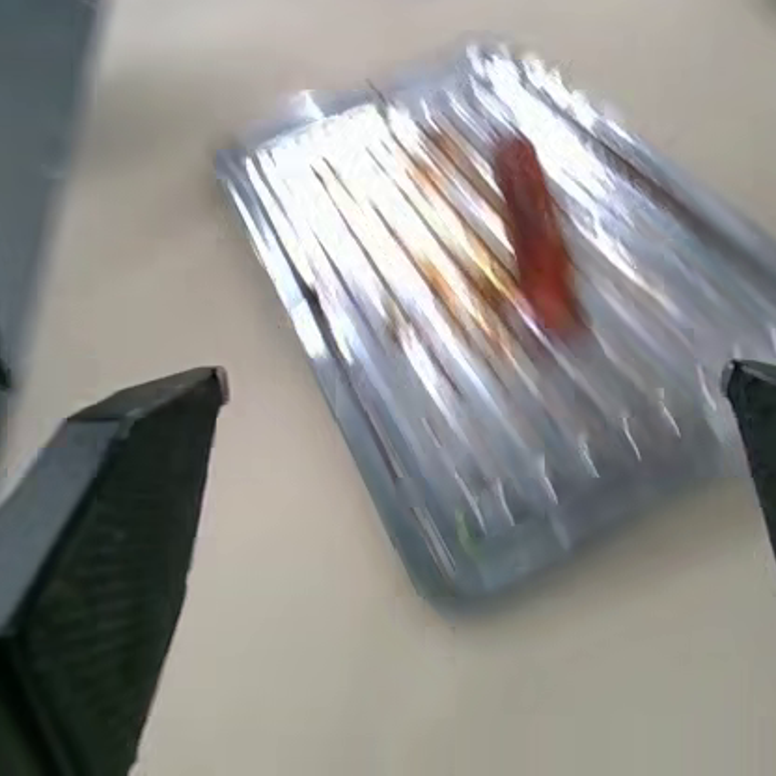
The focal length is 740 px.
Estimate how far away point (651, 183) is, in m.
0.264
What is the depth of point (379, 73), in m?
0.355
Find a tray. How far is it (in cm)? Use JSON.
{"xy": [502, 441], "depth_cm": 20.2}
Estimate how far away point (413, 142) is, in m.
0.308
